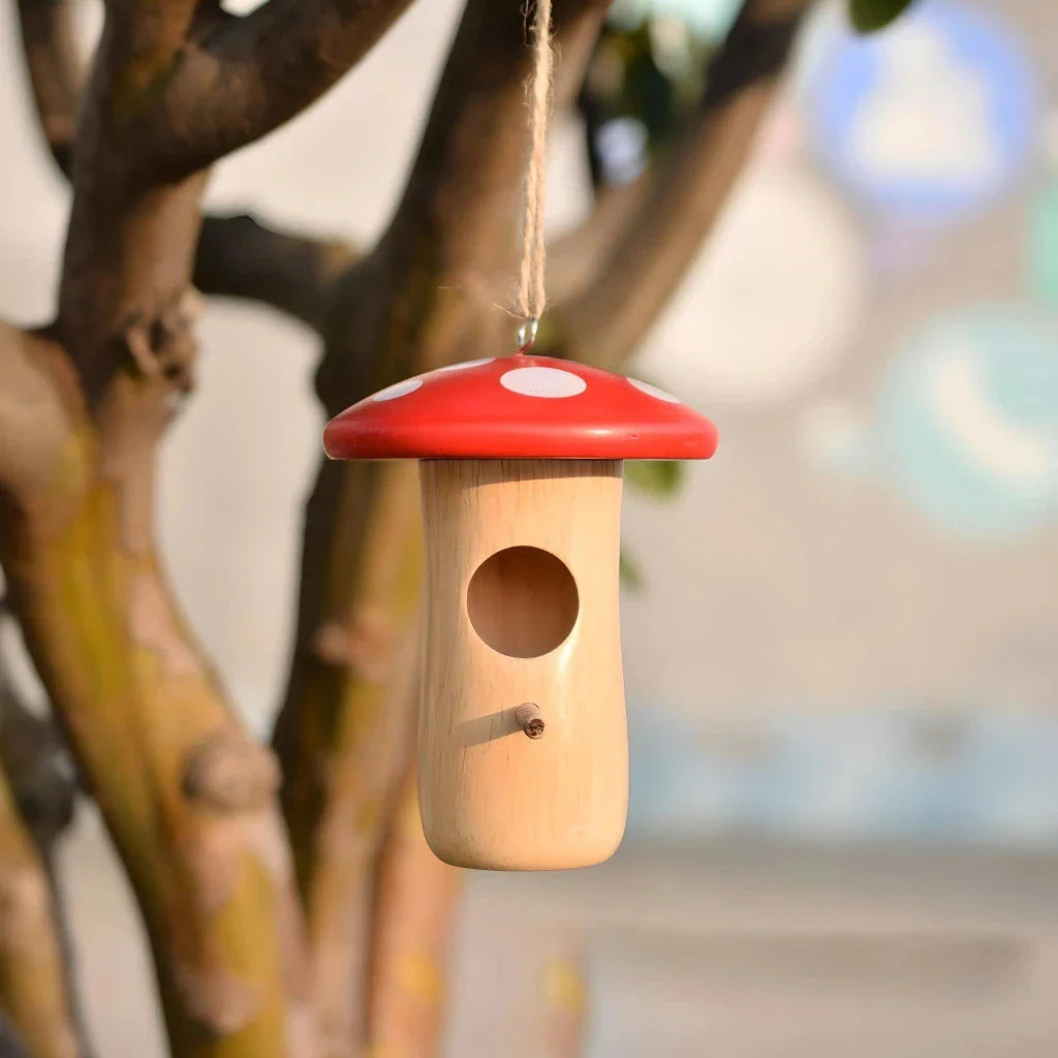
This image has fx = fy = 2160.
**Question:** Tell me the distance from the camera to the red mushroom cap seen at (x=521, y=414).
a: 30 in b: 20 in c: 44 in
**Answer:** b: 20 in

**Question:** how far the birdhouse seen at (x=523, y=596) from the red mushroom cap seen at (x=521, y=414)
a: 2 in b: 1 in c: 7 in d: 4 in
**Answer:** d: 4 in

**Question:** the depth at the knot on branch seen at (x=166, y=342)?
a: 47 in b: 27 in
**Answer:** b: 27 in

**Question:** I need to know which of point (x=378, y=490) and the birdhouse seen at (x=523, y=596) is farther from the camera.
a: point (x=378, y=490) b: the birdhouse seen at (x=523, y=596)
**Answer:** a: point (x=378, y=490)

